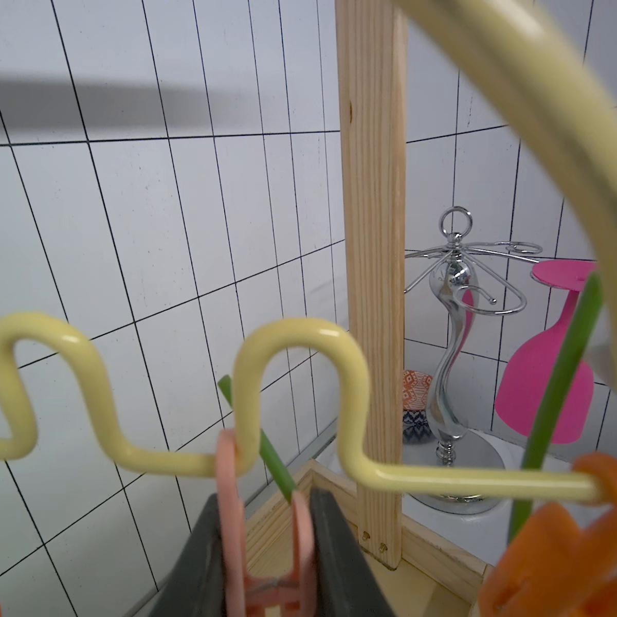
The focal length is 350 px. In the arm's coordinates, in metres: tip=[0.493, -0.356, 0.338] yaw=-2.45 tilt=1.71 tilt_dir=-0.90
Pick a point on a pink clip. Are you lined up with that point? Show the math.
Pink clip: at (228, 497)
Going straight down, the gripper lands at: (260, 505)
Gap right in the picture ≈ -0.005 m
Gap up in the picture ≈ -0.015 m, ignoring height (the point only appears above the landing spot because of the viewpoint)
Picture right, in the arm's axes = (cos(yaw), sin(yaw)) = (cos(-2.45), sin(-2.45)) = (-0.770, -0.638)
Picture up, in the arm's axes = (-sin(yaw), cos(yaw)) = (0.638, -0.770)
Move = gap right · picture right + gap up · picture up = -0.005 · (-0.770, -0.638) + (-0.015) · (0.638, -0.770) = (-0.006, 0.015) m
Goal = tip + move = (0.493, -0.356) + (-0.006, 0.015) = (0.487, -0.341) m
Distance to move = √((-0.006)² + 0.015²) = 0.016 m
Lined up (within 0.02 m)? 0.016 < 0.02, so yes
